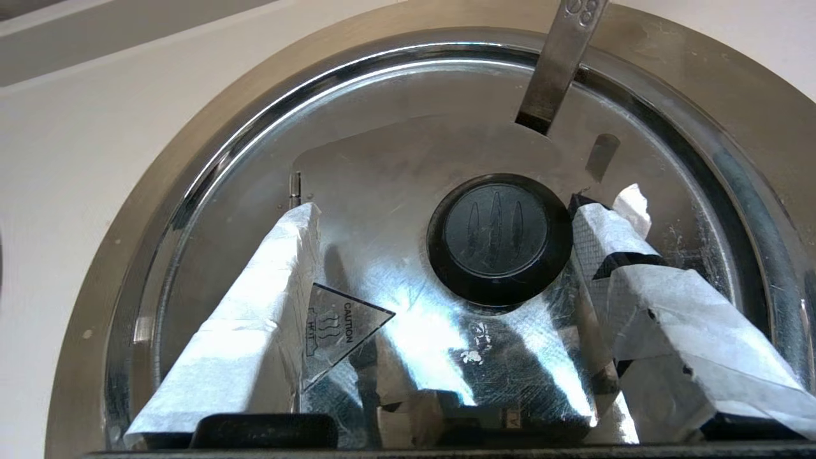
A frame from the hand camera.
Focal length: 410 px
> Let me know the depth of the black knob. (Unit: millimetres)
roughly 90 mm
> What does the black knob measure across (millimetres)?
roughly 31 mm
